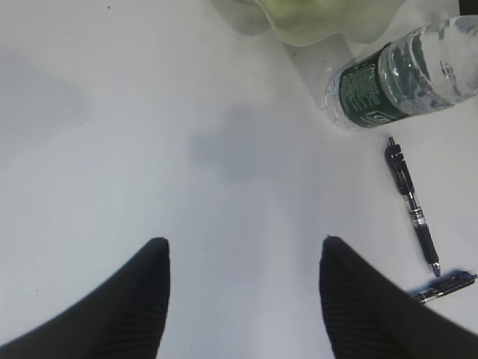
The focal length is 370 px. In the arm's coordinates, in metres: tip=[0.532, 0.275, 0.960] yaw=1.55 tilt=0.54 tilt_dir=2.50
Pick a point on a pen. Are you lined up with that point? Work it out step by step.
Pen: pixel (396, 161)
Spot straight below the gripper: (167, 220)
Gap right in the image ~ 0.219 m
Gap up in the image ~ 0.055 m
Image right, in the arm's axes = (cos(yaw), sin(yaw)) = (cos(1.55), sin(1.55)) = (0.021, 1.000)
Image up, in the arm's axes = (-sin(yaw), cos(yaw)) = (-1.000, 0.021)
Move = gap right * image right + gap up * image up = 0.219 * (0.021, 1.000) + 0.055 * (-1.000, 0.021) = (-0.050, 0.220) m
New position = tip + move = (0.532, 0.275) + (-0.050, 0.220) = (0.482, 0.495) m
Distance to move = sqrt((-0.050)**2 + 0.220**2) = 0.226 m
Lined up (within 0.02 m)? 0.226 >= 0.02, so no
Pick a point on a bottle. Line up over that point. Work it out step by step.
Bottle: pixel (423, 72)
Spot straight below the gripper: (167, 220)
Gap right in the image ~ 0.152 m
Gap up in the image ~ 0.103 m
Image right, in the arm's axes = (cos(yaw), sin(yaw)) = (cos(1.55), sin(1.55)) = (0.021, 1.000)
Image up, in the arm's axes = (-sin(yaw), cos(yaw)) = (-1.000, 0.021)
Move = gap right * image right + gap up * image up = 0.152 * (0.021, 1.000) + 0.103 * (-1.000, 0.021) = (-0.100, 0.154) m
New position = tip + move = (0.532, 0.275) + (-0.100, 0.154) = (0.432, 0.429) m
Distance to move = sqrt((-0.100)**2 + 0.154**2) = 0.184 m
Already lined up (within 0.02 m)? 0.184 >= 0.02, so no
